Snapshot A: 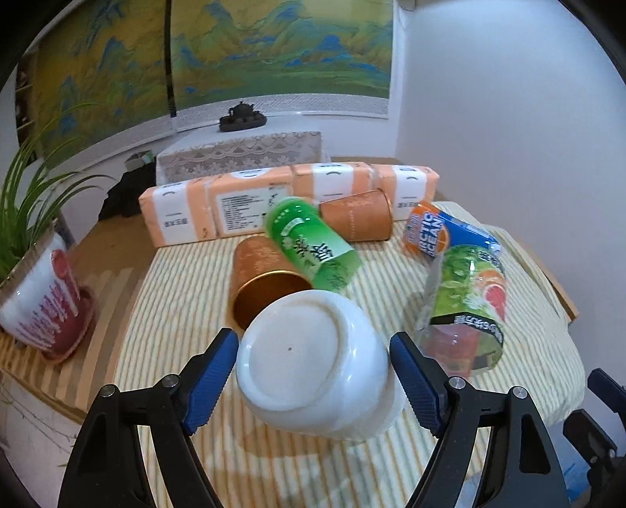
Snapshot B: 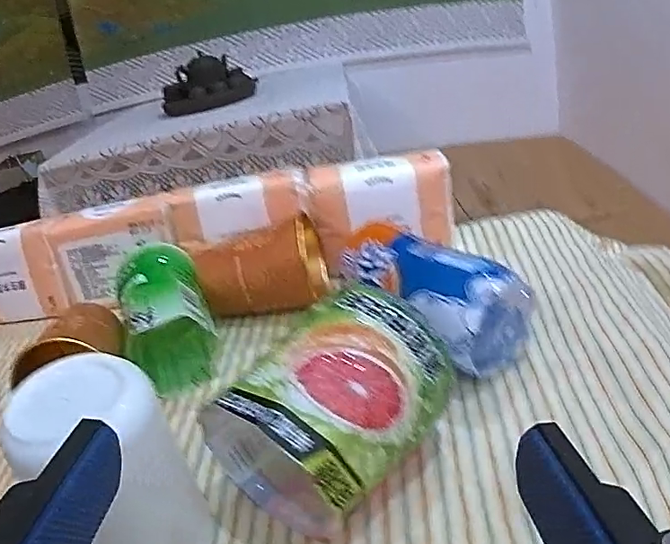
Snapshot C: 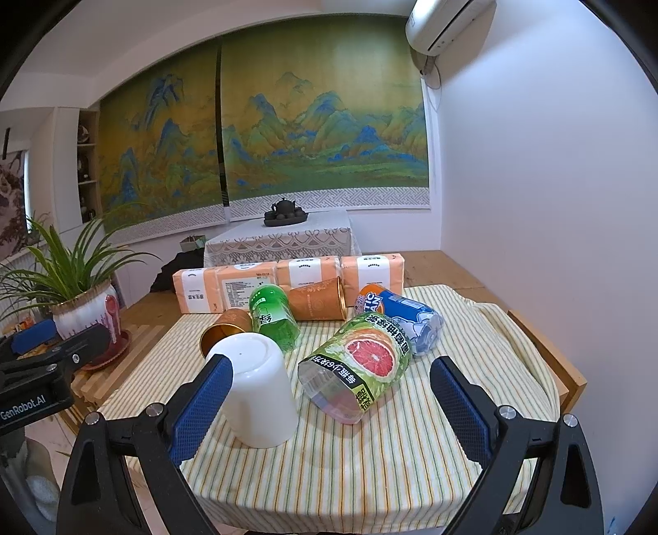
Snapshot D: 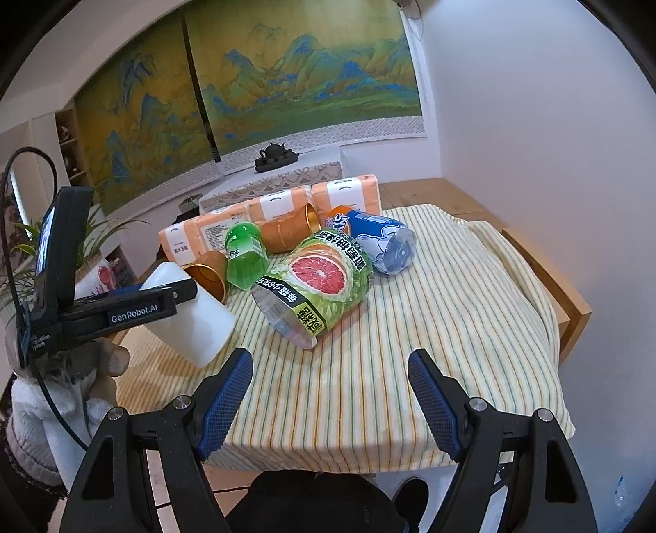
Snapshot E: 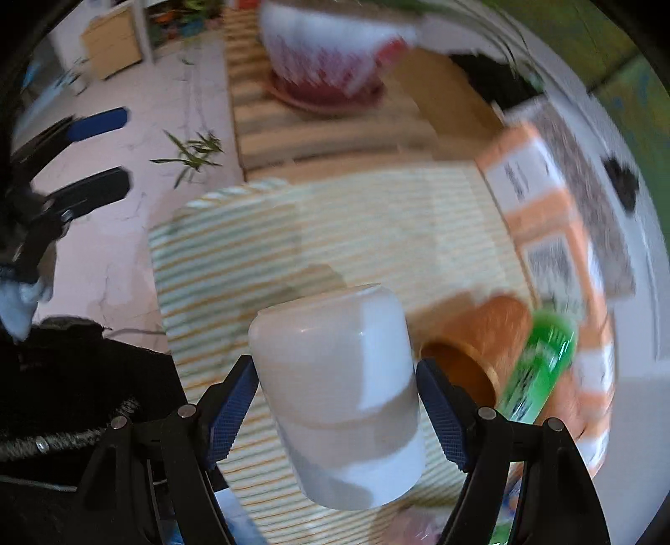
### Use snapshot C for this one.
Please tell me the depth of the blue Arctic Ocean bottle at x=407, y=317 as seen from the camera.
0.311 m.

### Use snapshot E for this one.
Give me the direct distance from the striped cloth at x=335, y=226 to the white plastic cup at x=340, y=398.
0.143 m.

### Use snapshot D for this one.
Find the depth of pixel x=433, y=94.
1.258 m.

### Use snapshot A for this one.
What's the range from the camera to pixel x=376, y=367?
0.094 m.

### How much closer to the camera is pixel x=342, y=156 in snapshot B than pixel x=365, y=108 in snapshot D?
0.295 m.

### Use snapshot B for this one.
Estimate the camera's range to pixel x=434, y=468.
0.270 m.

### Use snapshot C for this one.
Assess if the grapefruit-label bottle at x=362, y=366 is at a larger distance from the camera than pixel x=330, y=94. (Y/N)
N.

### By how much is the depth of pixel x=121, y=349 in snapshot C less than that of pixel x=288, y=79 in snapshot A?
0.848 m.

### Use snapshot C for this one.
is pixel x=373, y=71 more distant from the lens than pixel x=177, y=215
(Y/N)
N.

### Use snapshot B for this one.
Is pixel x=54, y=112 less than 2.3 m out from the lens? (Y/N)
Y.

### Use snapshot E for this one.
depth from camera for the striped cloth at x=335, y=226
0.199 m.

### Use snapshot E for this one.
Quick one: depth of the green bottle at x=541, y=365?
0.158 m.

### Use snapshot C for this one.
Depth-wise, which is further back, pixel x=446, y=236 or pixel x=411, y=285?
Pixel x=446, y=236.

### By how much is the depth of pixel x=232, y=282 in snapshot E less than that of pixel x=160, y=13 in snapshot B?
1.431 m.

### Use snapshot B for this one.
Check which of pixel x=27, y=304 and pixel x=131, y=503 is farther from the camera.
Pixel x=27, y=304.

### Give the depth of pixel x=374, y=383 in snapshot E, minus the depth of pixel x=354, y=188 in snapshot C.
-1.609 m.

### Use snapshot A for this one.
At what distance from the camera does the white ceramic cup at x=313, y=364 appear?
0.095 m.

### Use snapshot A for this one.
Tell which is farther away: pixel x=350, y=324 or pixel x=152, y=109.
Pixel x=152, y=109.

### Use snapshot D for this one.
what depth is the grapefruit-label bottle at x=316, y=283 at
0.213 m.

